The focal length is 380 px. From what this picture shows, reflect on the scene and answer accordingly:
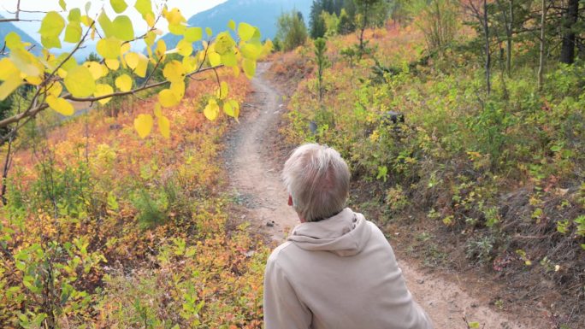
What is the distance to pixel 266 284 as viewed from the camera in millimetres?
1677

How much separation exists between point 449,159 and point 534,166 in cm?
109

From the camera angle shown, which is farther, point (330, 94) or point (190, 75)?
point (330, 94)

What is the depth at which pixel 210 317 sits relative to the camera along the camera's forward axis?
10.1 feet

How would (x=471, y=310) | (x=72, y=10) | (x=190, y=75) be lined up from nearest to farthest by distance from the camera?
(x=72, y=10) < (x=190, y=75) < (x=471, y=310)

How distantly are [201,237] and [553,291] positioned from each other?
4.08 m

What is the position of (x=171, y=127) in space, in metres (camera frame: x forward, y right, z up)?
(11.24, -3.60, 1.09)

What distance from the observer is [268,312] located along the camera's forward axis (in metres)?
1.68

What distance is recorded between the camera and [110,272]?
181 inches

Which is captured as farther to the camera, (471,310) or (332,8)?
(332,8)

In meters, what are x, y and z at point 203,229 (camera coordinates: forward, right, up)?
(5.27, -1.23, -0.91)

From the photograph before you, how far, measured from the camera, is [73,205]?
5.76m

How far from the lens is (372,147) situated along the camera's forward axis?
6.43 meters

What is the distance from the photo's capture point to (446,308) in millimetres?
3906

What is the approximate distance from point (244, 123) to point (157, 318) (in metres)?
9.67

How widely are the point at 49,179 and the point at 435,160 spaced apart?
19.3 feet

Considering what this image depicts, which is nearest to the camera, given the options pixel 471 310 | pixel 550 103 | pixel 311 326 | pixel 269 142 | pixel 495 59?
pixel 311 326

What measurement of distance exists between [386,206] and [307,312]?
428 cm

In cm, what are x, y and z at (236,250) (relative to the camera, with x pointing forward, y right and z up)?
(466, -69, -106)

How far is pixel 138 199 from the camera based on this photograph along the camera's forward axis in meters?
5.53

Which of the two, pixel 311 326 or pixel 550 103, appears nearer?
pixel 311 326

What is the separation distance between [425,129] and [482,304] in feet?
10.1

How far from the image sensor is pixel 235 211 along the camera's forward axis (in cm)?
621
